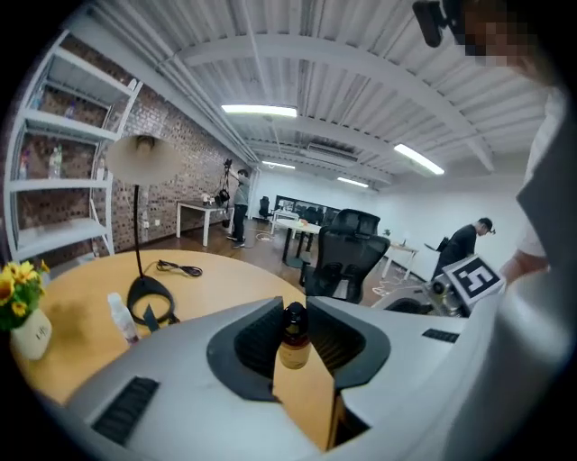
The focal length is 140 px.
Is the separation between pixel [389, 182] and the camera under 9.7 m? Reply YES or NO.
=> YES
How much distance separates the camera from pixel [361, 161] in metres?
=> Estimated at 3.95 m.
Am I right that pixel [294, 122] is closer to the camera than pixel [366, 266], or not? Reply YES or NO.
=> NO
How far does pixel [292, 248] lie from the point of view of this shot in metres?
=> Looks like 3.41 m.
